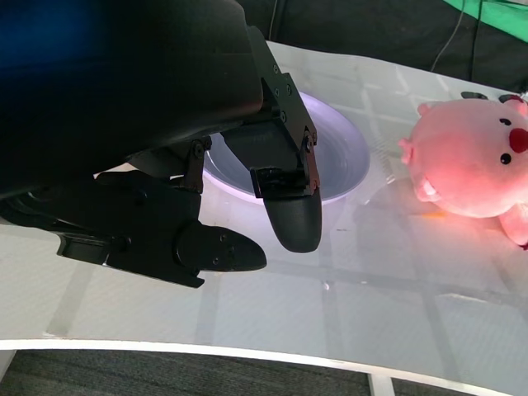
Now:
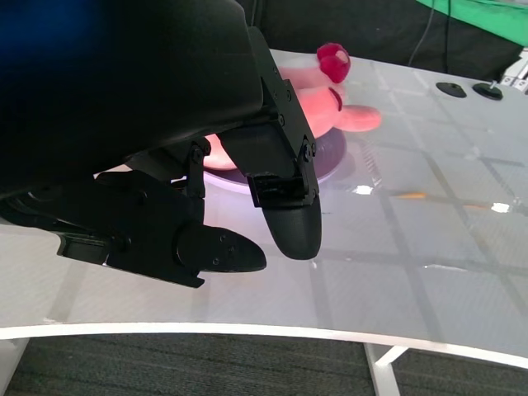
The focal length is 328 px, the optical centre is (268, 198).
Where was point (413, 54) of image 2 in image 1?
[437, 59]
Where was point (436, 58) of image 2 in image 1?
[460, 64]
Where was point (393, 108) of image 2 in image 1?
[416, 117]
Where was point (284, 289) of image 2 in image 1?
[294, 313]
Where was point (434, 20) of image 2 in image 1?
[462, 23]
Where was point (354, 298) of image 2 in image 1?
[367, 326]
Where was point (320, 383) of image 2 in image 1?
[317, 386]
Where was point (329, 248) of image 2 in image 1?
[344, 269]
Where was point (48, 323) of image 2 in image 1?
[46, 338]
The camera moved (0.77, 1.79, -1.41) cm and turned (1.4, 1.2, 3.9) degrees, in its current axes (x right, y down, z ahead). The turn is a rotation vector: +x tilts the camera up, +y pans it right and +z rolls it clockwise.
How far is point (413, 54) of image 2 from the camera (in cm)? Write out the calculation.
In image 1: (437, 59)
Lens distortion: small
With the camera's turn undone = (437, 59) rotated by (-1.4, -1.2, -3.9) degrees = (417, 59)
Parallax in y = 59 − 54 = 5 px, too small to triangulate
Estimated depth ≈ 100.7 cm
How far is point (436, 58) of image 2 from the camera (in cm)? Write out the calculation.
In image 1: (460, 64)
Lens distortion: small
With the camera's turn undone = (460, 64) rotated by (-1.4, -1.2, -3.9) degrees = (440, 63)
Parallax in y = 63 − 58 = 5 px, too small to triangulate
Estimated depth ≈ 101.1 cm
